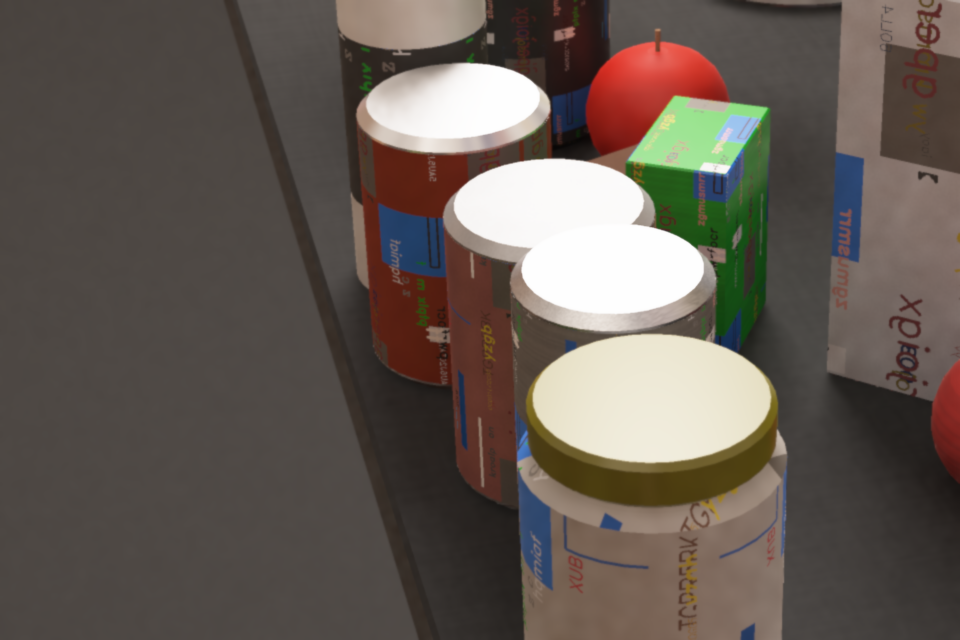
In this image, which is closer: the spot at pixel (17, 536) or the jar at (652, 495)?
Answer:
jar at (652, 495)
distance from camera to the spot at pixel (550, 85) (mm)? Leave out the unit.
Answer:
1071
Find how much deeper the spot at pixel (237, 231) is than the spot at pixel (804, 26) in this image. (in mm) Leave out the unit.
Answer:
1622
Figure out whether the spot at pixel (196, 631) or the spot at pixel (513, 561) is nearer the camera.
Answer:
spot at pixel (513, 561)
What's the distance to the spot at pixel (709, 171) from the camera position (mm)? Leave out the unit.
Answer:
875
